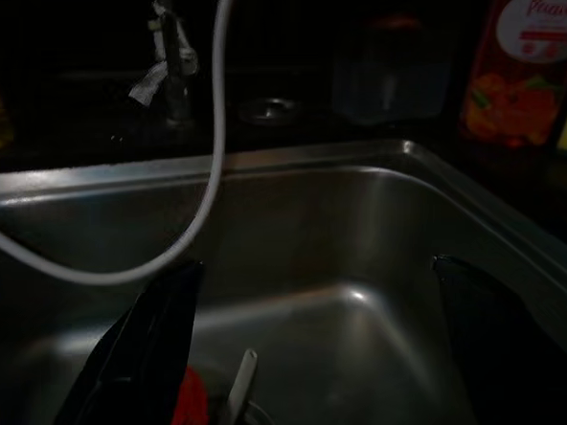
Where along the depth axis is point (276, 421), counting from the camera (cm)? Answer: 38.2 cm
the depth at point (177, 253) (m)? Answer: 0.389 m
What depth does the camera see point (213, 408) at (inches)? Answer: 15.2 in
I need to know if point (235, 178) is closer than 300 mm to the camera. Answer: no
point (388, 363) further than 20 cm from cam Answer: yes
